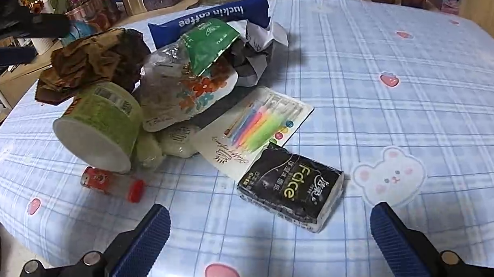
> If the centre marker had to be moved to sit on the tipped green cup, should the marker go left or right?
Left
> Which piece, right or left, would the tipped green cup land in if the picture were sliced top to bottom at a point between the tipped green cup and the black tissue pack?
Left
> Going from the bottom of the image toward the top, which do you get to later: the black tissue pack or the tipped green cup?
The tipped green cup
